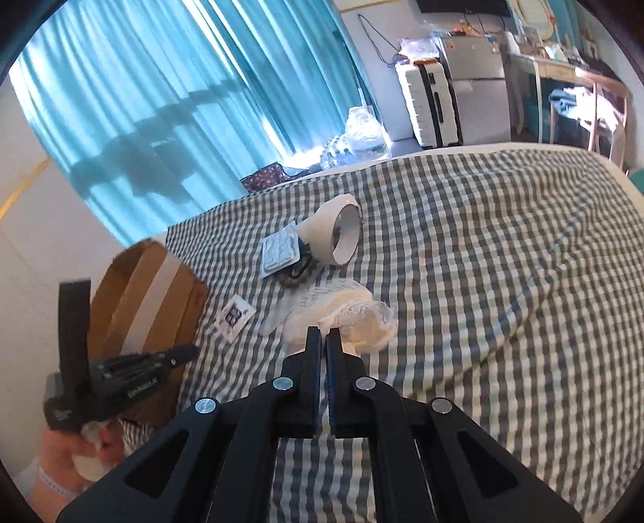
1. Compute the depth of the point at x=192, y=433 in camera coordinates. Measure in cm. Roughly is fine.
5cm.
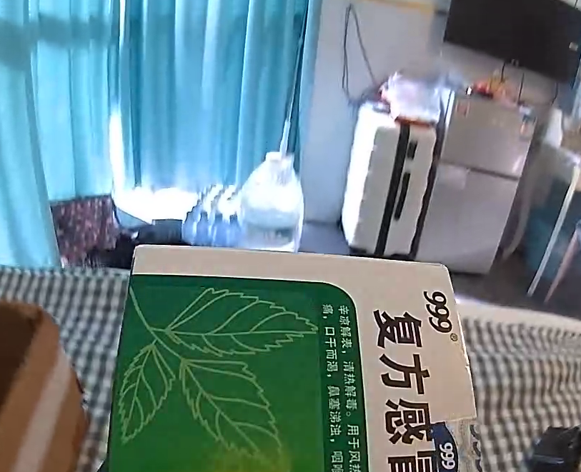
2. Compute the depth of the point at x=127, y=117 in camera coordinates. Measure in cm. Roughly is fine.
204cm.
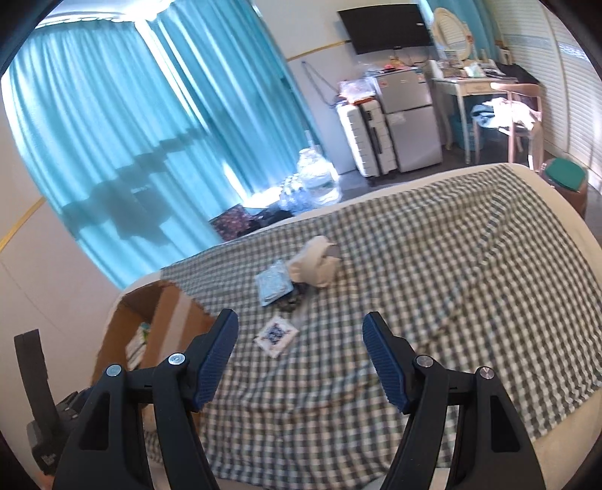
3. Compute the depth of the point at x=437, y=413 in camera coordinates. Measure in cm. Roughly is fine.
5cm.
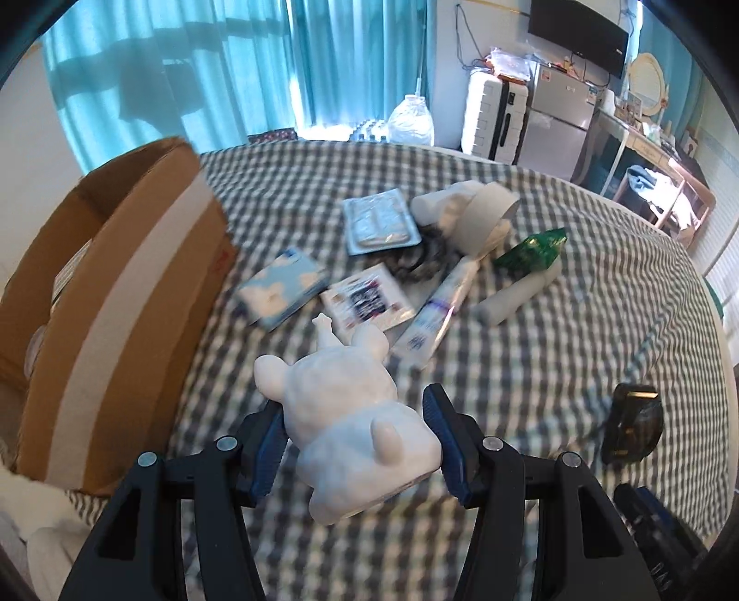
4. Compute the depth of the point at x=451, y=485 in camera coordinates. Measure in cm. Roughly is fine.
7cm.
